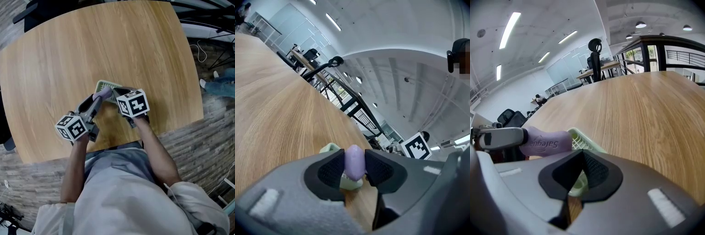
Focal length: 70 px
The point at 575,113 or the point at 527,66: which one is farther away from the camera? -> the point at 527,66
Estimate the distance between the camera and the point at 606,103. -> 24 cm
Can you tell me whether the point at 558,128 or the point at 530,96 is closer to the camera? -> the point at 558,128
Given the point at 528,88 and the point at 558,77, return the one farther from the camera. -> the point at 558,77
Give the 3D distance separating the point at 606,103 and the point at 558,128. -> 19 cm
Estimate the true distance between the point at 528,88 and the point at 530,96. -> 68 cm
